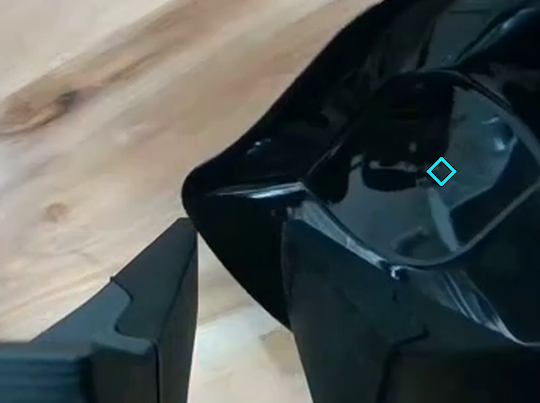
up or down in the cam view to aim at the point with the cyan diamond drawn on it up
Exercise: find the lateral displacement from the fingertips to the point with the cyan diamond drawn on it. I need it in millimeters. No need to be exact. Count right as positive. 41
